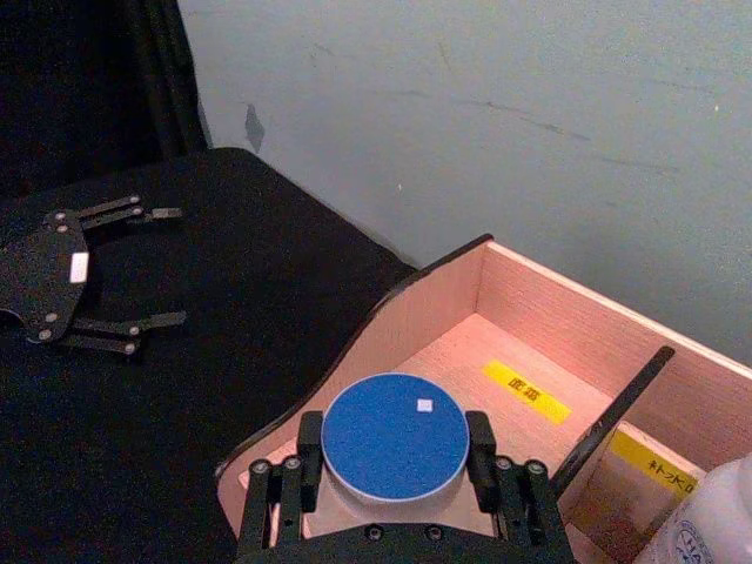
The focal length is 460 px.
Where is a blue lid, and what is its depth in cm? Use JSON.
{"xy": [396, 438], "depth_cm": 14.3}
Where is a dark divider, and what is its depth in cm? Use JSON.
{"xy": [632, 393], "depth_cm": 18.7}
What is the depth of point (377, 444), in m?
0.142
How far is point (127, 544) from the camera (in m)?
0.272
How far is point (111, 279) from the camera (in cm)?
48.4
